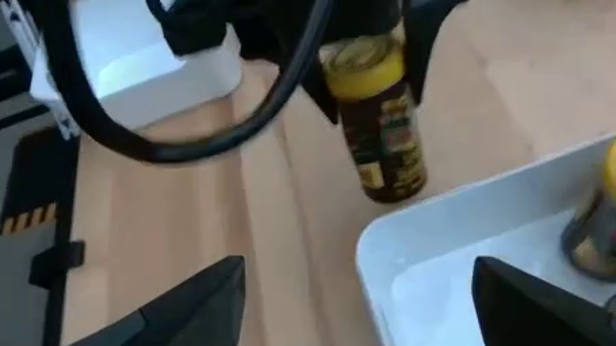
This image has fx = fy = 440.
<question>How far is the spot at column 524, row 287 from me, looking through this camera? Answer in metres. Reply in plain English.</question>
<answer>Seen from the camera, the spot at column 524, row 287 lies at a depth of 0.083 m.</answer>
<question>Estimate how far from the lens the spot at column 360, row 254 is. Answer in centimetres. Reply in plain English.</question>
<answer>In this image, the depth of the spot at column 360, row 254 is roughly 25.2 cm.</answer>
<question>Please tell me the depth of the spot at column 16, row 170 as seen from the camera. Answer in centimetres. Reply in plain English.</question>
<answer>In camera coordinates, the spot at column 16, row 170 has a depth of 177.1 cm.</answer>
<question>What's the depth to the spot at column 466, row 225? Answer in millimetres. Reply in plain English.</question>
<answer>The range from the camera to the spot at column 466, row 225 is 286 mm.</answer>
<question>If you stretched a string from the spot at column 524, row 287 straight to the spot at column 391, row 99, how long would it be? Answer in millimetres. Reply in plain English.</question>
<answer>The distance separating the spot at column 524, row 287 and the spot at column 391, row 99 is roughly 176 mm.</answer>
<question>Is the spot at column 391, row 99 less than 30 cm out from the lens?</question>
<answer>Yes.</answer>
